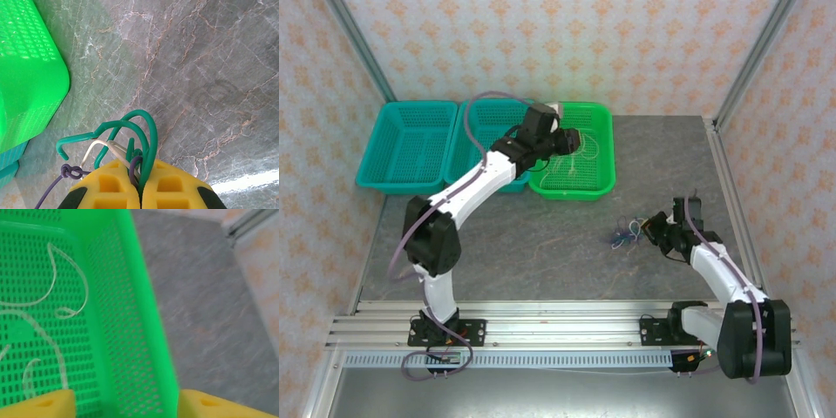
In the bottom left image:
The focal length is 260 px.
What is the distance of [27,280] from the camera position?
1.056 feet

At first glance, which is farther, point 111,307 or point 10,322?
point 111,307

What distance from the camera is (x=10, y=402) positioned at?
0.877 feet

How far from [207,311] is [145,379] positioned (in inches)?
9.86

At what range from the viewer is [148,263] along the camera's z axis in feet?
1.507

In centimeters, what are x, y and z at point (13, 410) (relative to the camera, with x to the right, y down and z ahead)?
(-3.6, 2.8, 7.3)

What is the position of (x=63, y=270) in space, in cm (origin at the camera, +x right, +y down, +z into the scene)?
(-10.6, -6.0, 35.5)

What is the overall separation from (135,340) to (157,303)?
147 mm

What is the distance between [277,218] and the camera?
2.056ft

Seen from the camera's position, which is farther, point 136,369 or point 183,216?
point 183,216

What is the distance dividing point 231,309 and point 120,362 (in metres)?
0.308

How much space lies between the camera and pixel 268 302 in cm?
66.5

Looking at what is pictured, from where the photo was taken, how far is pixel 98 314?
0.351m

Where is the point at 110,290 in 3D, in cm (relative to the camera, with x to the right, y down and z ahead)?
(-3.8, -3.1, 33.6)

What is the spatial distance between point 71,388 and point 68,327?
76mm

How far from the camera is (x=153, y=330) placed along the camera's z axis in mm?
287

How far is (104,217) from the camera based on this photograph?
34.4 cm

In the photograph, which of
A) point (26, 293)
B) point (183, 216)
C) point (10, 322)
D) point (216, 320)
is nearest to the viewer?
point (10, 322)

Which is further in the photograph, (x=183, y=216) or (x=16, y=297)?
(x=183, y=216)

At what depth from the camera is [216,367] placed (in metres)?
0.456

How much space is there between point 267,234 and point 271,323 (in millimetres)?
218

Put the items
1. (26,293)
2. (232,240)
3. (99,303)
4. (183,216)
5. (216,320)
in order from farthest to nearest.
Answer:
(232,240) → (183,216) → (216,320) → (99,303) → (26,293)

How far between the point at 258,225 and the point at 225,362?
38.7 cm
